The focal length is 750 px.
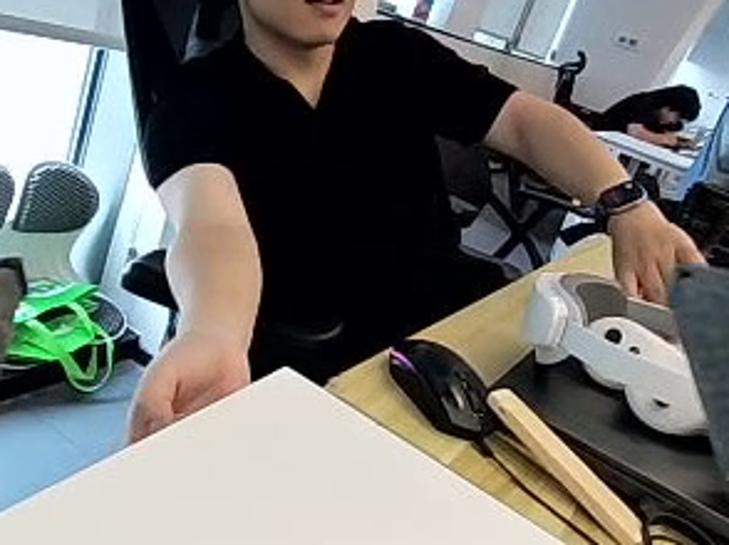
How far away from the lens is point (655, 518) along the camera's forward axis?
0.540 m

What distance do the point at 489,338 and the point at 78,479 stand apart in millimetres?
479

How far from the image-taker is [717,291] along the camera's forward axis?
0.279 feet

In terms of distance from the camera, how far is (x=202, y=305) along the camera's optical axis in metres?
0.639

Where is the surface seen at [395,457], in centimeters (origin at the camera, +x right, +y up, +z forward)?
(2.0, -12.4, 50.7)

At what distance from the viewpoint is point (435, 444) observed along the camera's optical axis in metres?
0.549

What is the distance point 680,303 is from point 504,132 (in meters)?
0.945

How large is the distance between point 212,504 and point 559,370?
1.271 ft

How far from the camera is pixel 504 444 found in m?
0.575

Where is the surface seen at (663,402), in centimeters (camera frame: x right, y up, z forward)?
(23.9, -10.4, 60.9)

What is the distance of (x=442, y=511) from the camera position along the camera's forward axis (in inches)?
18.34

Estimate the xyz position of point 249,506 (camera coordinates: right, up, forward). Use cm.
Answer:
(-6.4, -12.9, 41.4)

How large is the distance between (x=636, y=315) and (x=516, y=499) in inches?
12.62

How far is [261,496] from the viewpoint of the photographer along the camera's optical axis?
0.424 meters

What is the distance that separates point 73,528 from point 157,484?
5.6cm

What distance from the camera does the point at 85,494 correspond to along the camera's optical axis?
0.381m

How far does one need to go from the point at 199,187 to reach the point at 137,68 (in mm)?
263

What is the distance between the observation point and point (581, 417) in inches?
24.36
